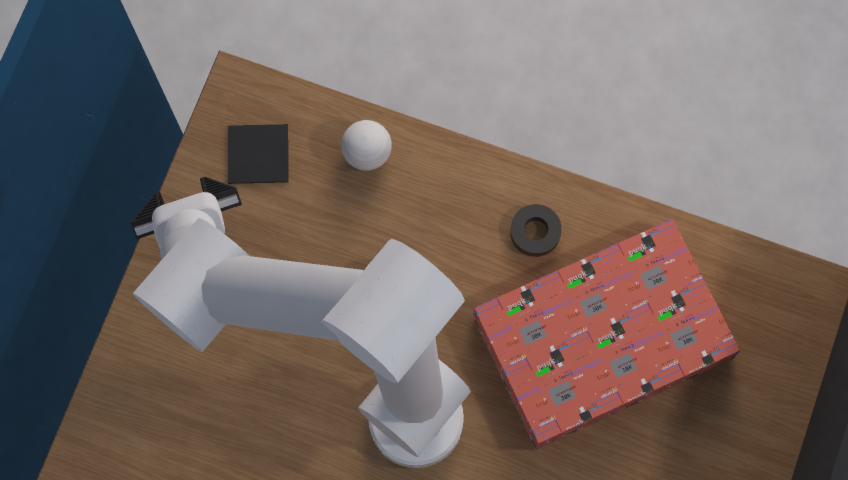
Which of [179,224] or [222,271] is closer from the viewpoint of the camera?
[222,271]

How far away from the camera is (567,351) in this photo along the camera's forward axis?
2122 millimetres

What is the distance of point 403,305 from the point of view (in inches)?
60.05

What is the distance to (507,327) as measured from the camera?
83.88 inches

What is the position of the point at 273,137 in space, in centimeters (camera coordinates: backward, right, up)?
(-225.4, -20.2, 13.8)

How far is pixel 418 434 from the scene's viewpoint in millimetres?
1954

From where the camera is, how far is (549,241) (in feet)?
7.215

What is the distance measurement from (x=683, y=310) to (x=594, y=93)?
3.462 ft

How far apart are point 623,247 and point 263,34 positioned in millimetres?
1217

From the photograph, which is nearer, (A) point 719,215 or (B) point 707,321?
(B) point 707,321

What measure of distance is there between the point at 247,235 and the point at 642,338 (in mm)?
537

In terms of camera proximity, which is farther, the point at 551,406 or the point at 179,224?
the point at 551,406

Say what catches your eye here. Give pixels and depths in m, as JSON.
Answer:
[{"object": "ball", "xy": [366, 145], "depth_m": 2.187}]

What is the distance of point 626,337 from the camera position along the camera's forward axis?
2.126 meters

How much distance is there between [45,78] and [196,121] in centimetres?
24.0

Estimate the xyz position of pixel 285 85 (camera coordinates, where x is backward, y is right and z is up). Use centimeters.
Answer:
(-227.8, -18.8, 21.0)

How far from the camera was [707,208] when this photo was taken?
3066 millimetres

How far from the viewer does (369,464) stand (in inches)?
84.47
